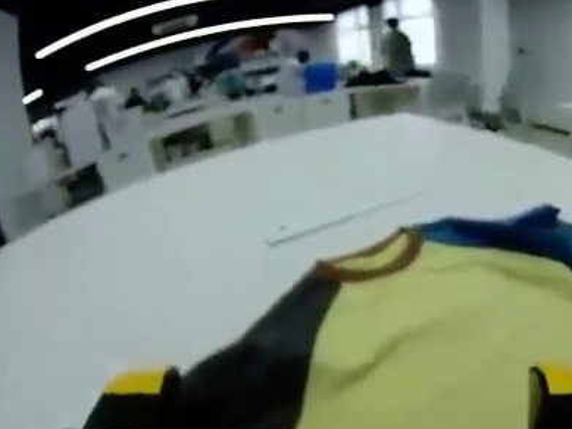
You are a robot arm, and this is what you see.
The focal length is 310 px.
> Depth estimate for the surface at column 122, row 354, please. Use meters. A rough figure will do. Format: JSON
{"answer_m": 0.28}
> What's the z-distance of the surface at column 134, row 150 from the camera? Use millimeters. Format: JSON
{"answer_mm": 1943}
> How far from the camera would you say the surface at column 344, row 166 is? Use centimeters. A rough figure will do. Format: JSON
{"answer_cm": 64}
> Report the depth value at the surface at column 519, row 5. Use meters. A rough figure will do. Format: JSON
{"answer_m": 2.92}
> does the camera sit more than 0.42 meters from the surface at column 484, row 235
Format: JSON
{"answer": false}
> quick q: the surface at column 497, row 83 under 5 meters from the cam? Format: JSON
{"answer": true}
